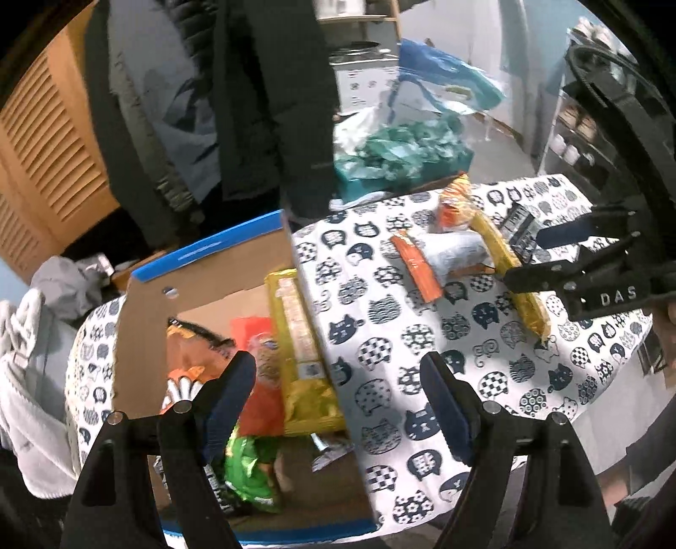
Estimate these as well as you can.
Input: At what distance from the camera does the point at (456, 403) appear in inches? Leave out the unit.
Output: 2.9
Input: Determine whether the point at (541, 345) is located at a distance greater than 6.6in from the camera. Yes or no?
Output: yes
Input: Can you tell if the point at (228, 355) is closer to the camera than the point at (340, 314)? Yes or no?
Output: yes
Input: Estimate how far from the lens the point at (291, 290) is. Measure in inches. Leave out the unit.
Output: 11.2
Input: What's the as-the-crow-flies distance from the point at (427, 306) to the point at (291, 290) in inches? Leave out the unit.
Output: 6.4
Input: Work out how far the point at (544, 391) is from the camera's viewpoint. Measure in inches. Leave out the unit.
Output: 8.3
